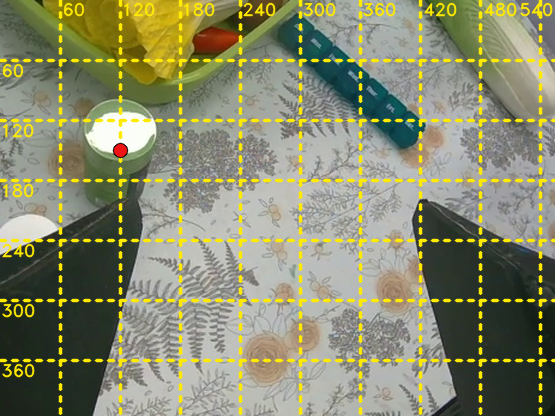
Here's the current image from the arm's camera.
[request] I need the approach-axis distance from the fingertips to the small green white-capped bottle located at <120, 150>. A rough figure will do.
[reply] 0.12 metres
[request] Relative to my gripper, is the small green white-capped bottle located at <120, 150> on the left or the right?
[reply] left
